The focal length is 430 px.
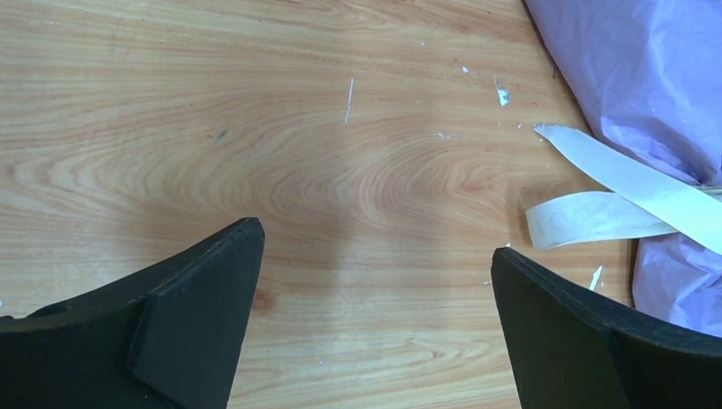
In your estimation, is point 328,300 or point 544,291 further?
point 328,300

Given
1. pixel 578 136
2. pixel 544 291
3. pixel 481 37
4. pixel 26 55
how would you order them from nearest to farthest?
1. pixel 544 291
2. pixel 26 55
3. pixel 481 37
4. pixel 578 136

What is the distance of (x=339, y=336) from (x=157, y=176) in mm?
111

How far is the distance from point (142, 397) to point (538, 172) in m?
0.233

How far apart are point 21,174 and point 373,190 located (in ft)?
0.474

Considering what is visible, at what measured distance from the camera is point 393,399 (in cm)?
22.2

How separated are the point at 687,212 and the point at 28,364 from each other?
28.0 centimetres

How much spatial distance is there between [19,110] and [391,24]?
16.4 cm

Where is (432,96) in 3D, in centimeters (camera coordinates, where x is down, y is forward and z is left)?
(-5.8, 22.6, -3.8)

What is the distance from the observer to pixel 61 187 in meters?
0.169

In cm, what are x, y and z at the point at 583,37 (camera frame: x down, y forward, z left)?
(-9.2, 23.0, -12.3)

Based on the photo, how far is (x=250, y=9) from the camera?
19.2 centimetres

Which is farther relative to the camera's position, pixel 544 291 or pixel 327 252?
pixel 327 252

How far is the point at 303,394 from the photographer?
20.6 cm

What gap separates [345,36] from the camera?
208mm

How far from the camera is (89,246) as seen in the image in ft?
0.568

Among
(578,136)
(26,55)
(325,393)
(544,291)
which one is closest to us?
(544,291)

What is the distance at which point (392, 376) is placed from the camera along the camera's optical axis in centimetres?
22.2

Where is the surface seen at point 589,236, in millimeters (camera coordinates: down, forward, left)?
(18, 240, -130)

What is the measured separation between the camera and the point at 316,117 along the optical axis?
0.204 m

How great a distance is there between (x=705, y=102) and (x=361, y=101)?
0.638 ft

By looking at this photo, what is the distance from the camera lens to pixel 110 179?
6.89 inches

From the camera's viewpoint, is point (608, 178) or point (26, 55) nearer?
point (26, 55)
